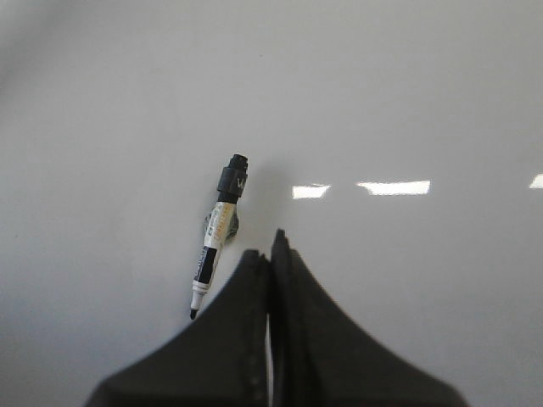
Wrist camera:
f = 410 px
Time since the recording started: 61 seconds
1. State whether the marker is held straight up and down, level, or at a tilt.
The marker is tilted, with its upper end leaning to the right.
2. Report the point-to-point distance between pixel (188, 326) and the whiteboard seen at (424, 102). Use millimetres. Roughly is fine. Say it as you would aloud.
Three hundred fifty-five millimetres
3. Distance of the whiteboard seen at (424, 102) from camera < 200 millimetres? Yes or no?
No
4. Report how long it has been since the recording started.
It has been 61 seconds since the recording started.
5. Need depth of pixel (188, 326) from the camera. Use millimetres. Roughly is fine. Say it as you would aloud.
Seventy-nine millimetres
6. Judge whether the marker seen at (218, 233) lies more than 200 millimetres away from the camera. Yes or no?
Yes
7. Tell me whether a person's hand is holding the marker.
No, there is no hand holding the marker.
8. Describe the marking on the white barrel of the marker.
The white barrel has a dark label or band printed on it.
